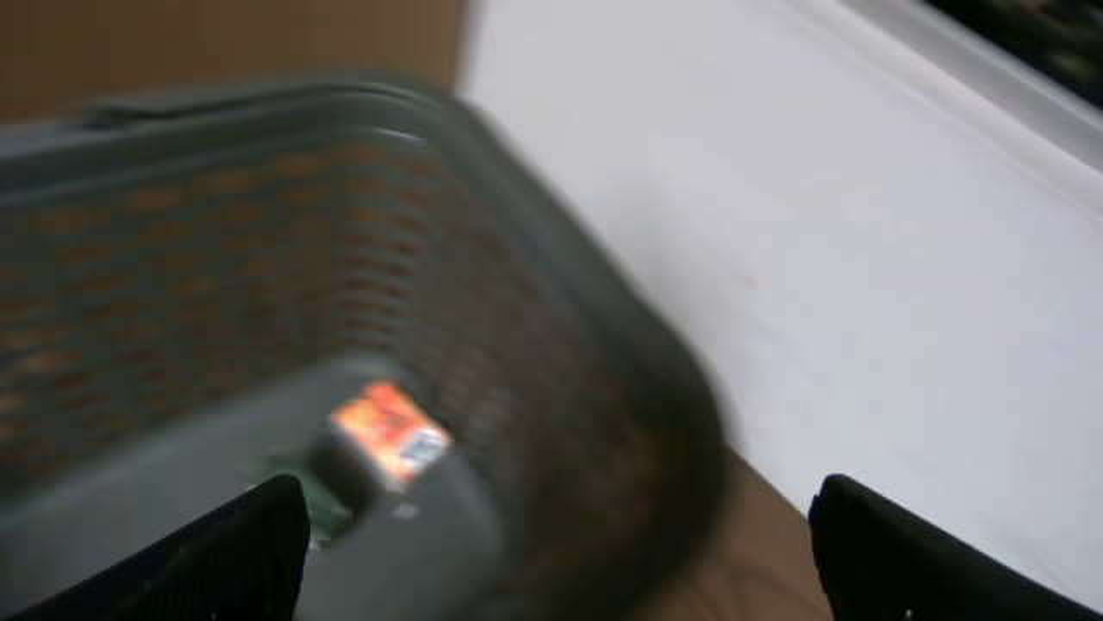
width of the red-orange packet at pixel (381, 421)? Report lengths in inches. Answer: About 2.1 inches across.
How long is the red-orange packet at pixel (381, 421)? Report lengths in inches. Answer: Approximately 3.1 inches.
